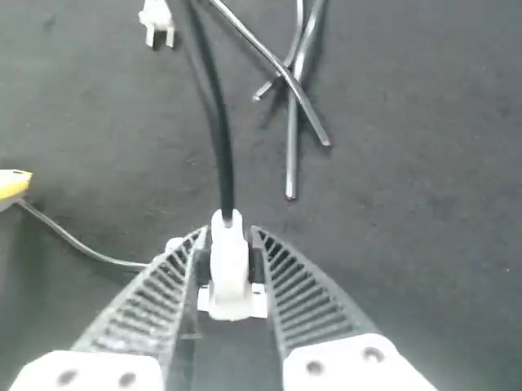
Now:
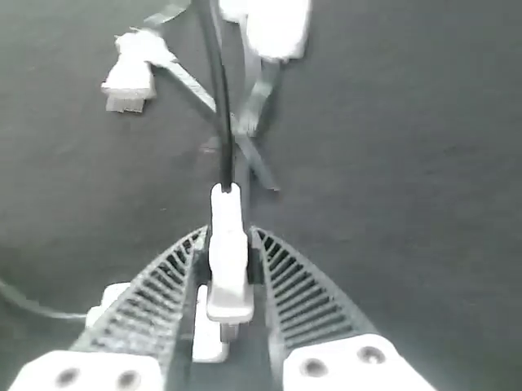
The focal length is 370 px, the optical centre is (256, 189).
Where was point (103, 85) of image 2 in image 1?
[140, 15]
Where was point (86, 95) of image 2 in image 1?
[119, 26]
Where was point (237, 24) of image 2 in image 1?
out of view
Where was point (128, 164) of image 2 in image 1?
[170, 108]
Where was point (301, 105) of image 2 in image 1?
[354, 45]
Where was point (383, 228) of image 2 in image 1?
[436, 187]
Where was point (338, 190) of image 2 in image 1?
[390, 144]
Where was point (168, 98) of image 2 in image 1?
[208, 33]
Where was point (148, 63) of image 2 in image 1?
out of view
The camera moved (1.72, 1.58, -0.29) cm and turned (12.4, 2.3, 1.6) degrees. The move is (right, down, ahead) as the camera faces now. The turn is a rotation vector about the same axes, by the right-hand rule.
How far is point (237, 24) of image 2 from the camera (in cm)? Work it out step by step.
In image 1: out of view, so can't triangulate
Depth by eye ≈ 27.9 cm
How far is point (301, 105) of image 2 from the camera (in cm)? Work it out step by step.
In image 1: (354, 45)
Lens distortion: small
With the camera's turn undone = (354, 45) rotated by (-12.4, -2.3, -1.6) degrees = (330, 130)
Shift in x = 330 - 301 = 29 px
Pixels from centre = 330 - 256 = 74 px
Depth = (focal length * move right - pixels from centre * move ahead) / shift = (370 * 1.72 - 74 * (-0.29)) / 29 = (636.4 - (-21.46)) / 29 = 657.86 / 29 = 22.7 cm
